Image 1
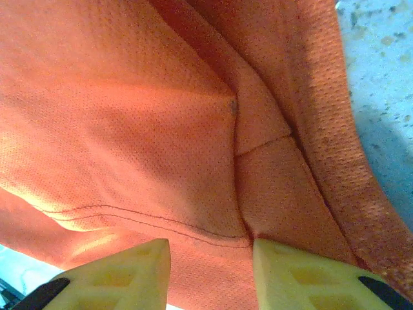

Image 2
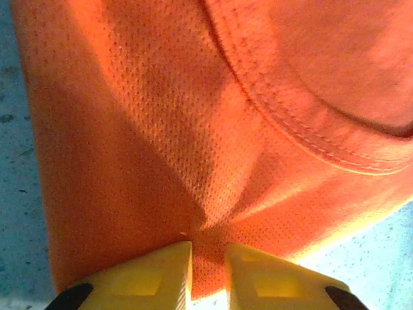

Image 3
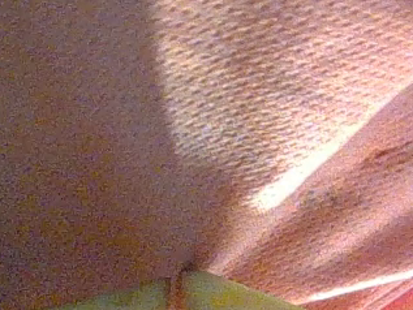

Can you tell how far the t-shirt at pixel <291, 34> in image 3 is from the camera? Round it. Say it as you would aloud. Three inches
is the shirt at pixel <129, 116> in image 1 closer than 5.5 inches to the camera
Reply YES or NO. YES
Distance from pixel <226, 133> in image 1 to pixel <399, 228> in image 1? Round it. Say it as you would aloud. Two inches
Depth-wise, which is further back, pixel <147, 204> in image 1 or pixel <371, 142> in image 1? Pixel <147, 204> in image 1
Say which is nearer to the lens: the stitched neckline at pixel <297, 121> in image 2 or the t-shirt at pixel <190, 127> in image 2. The t-shirt
